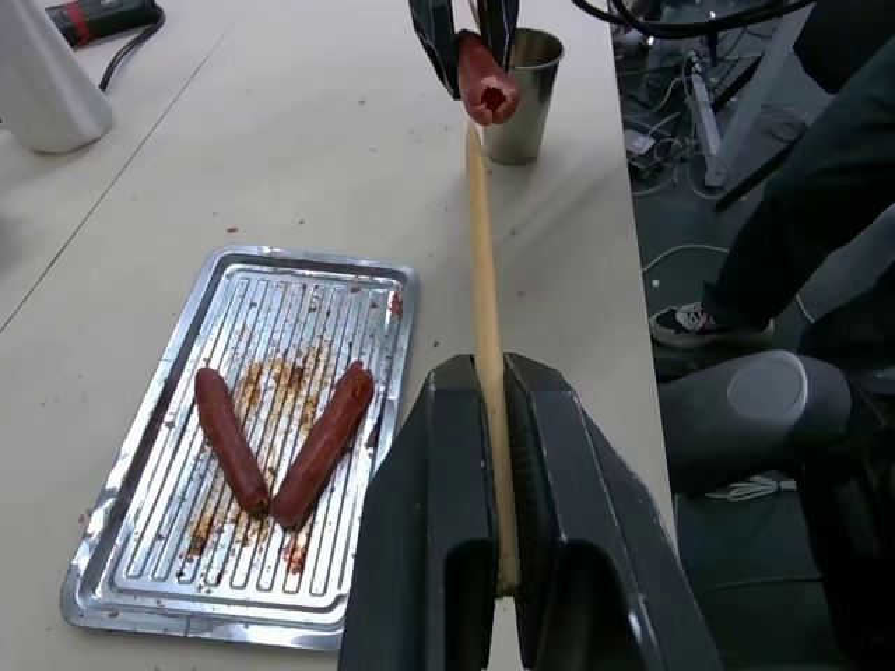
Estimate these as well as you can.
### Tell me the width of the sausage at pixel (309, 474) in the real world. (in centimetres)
Roughly 1.8 centimetres.

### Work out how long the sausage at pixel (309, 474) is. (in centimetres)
Roughly 8.7 centimetres.

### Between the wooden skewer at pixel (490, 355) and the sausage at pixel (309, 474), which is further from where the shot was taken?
The sausage.

